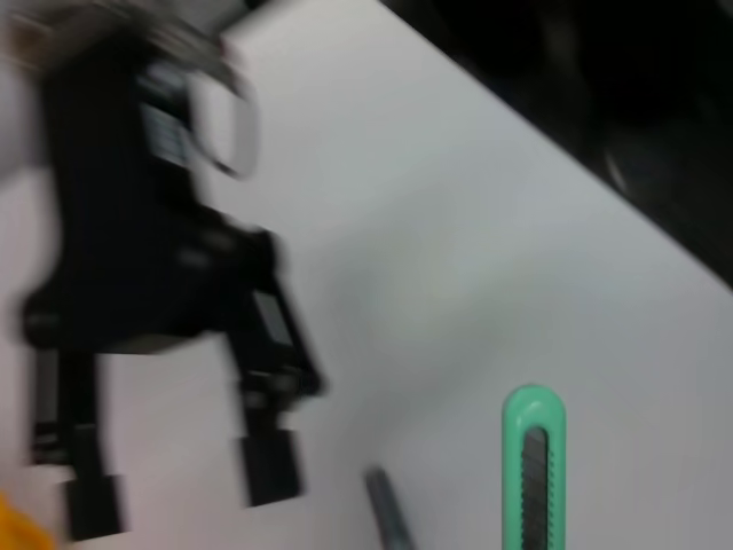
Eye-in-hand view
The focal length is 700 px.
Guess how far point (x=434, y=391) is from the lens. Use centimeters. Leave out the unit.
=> 36.0
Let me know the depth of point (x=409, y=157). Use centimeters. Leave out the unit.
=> 43.5
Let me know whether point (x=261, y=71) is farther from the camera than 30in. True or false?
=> false
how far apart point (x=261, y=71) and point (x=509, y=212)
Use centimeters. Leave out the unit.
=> 21.6
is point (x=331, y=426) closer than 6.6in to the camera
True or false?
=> false
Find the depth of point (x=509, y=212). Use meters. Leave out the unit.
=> 0.399
